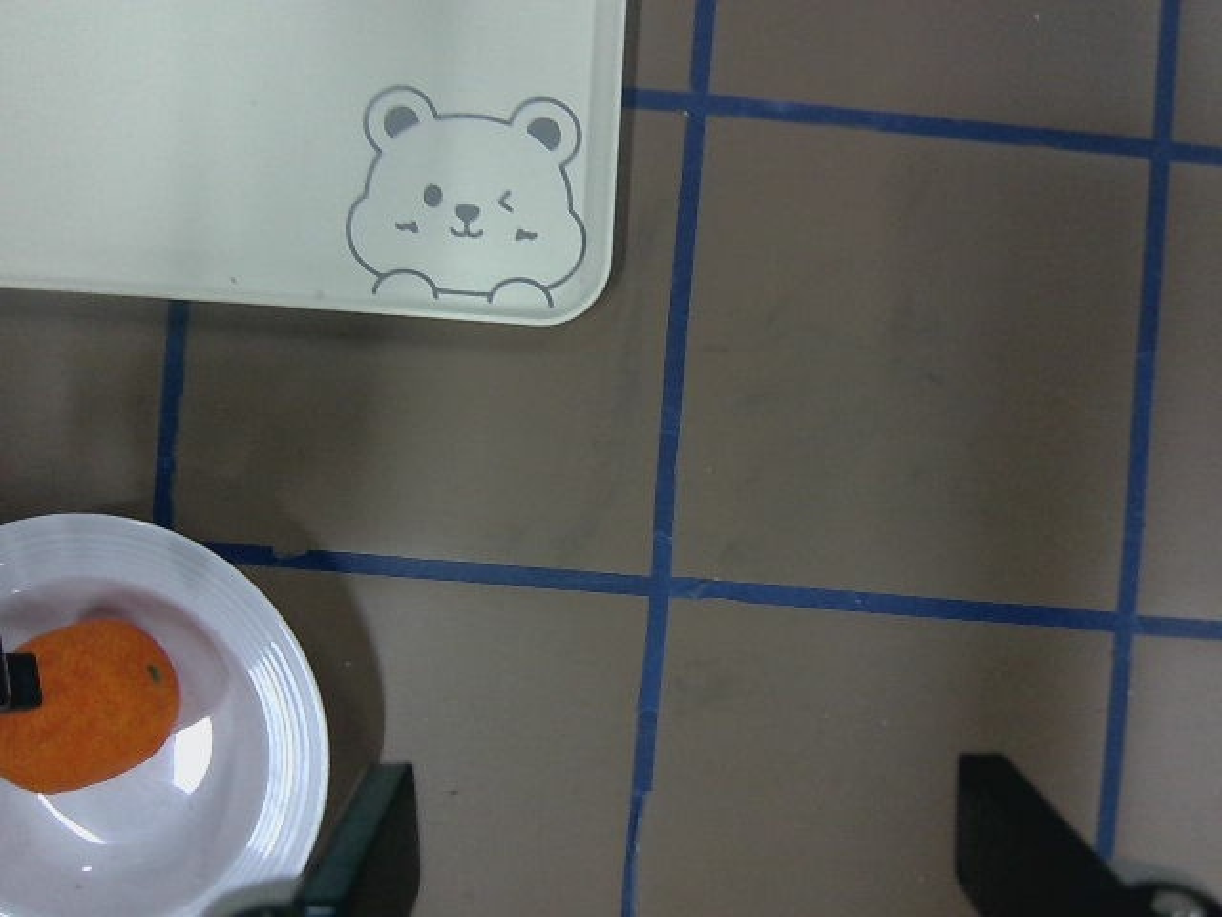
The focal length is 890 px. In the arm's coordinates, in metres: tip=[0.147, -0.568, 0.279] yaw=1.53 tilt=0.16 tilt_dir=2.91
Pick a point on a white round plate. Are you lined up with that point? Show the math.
White round plate: at (214, 820)
Where the gripper would land: (625, 604)
Offset right in the image ≈ -0.199 m
Offset up in the image ≈ -0.098 m
Image right, in the arm's axes = (cos(yaw), sin(yaw)) = (cos(1.53), sin(1.53)) = (0.041, 0.999)
Image up, in the arm's axes = (-sin(yaw), cos(yaw)) = (-0.999, 0.041)
Move = offset right × image right + offset up × image up = -0.199 × (0.041, 0.999) + (-0.098) × (-0.999, 0.041) = (0.090, -0.203) m
Target = tip + move = (0.147, -0.568) + (0.090, -0.203) = (0.237, -0.771) m
Length of the move = √(0.090² + (-0.203)²) = 0.222 m
Lined up (within 0.02 m)? 0.222 ≥ 0.02, so no
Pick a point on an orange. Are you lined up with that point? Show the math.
Orange: at (107, 711)
Where the gripper would land: (625, 604)
Offset right in the image ≈ -0.219 m
Offset up in the image ≈ -0.033 m
Image right, in the arm's axes = (cos(yaw), sin(yaw)) = (cos(1.53), sin(1.53)) = (0.041, 0.999)
Image up, in the arm's axes = (-sin(yaw), cos(yaw)) = (-0.999, 0.041)
Move = offset right × image right + offset up × image up = -0.219 × (0.041, 0.999) + (-0.033) × (-0.999, 0.041) = (0.024, -0.220) m
Target = tip + move = (0.147, -0.568) + (0.024, -0.220) = (0.171, -0.788) m
Length of the move = √(0.024² + (-0.220)²) = 0.221 m
Lined up (within 0.02 m)? 0.221 ≥ 0.02, so no
